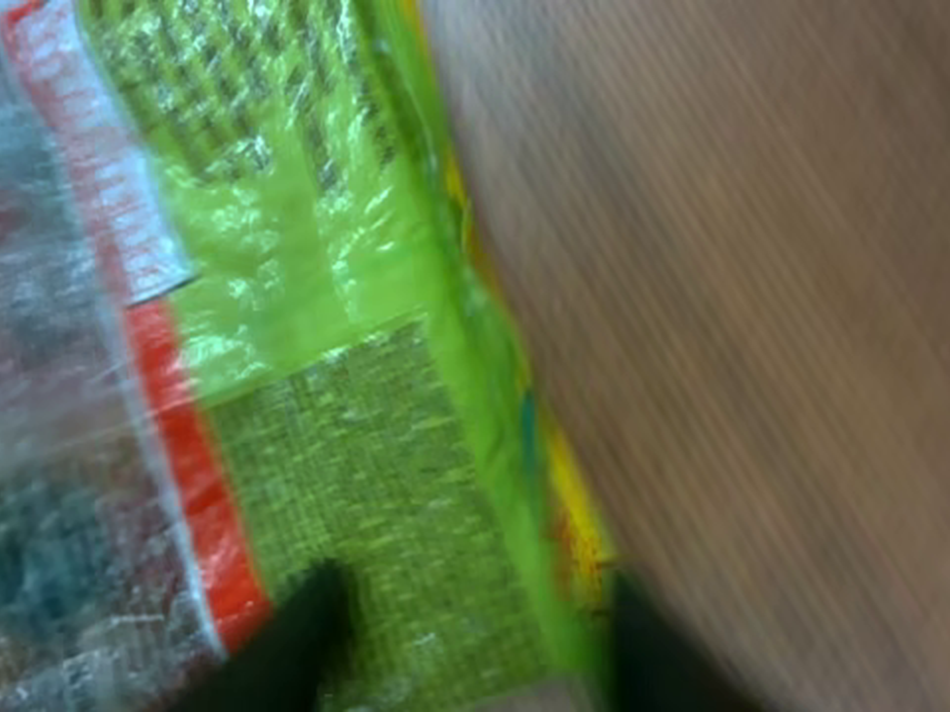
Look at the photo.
wrist camera vertical offset from the gripper axis to the green packet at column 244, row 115
(in centimetres) No need to be exact. Digits only. Positive means down. -6
How far left or right of the fingertips is the green packet? (in centimetres) No need to be exact. Digits only. Positive means left. +3
How far forward is the green packet, measured from the fingertips along where the gripper points? (in centimetres) No need to be exact. Digits only. 3
